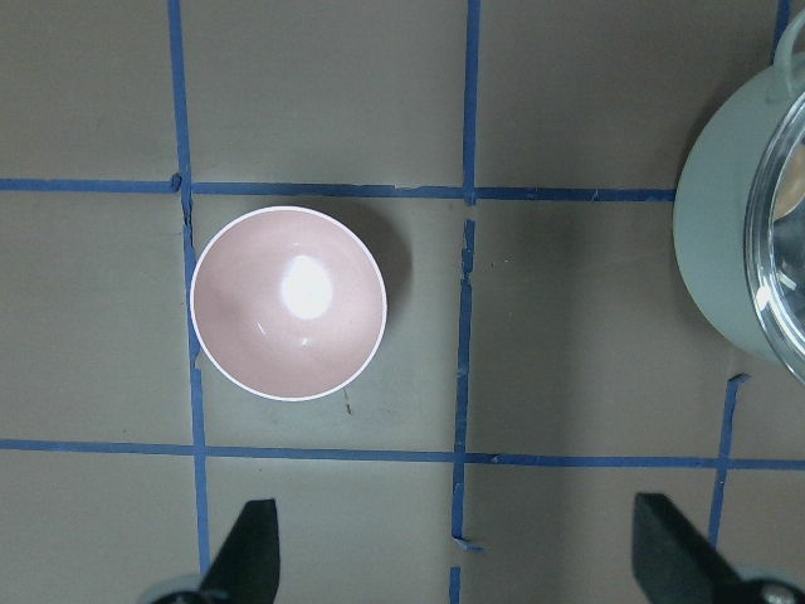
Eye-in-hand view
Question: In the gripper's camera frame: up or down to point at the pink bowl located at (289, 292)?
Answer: up

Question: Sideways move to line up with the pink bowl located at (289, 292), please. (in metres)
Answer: left 0.115 m

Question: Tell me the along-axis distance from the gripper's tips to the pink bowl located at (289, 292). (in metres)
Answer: 0.356 m

